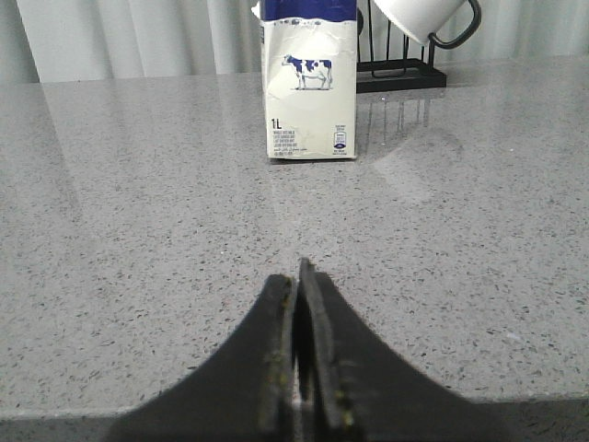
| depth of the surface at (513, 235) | 11 inches |
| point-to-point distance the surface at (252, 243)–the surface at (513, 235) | 6 inches |
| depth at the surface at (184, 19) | 29 inches |
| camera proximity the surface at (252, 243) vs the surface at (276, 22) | the surface at (252, 243) |
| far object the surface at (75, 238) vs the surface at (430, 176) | the surface at (430, 176) |
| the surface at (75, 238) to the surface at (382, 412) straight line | 11 inches |
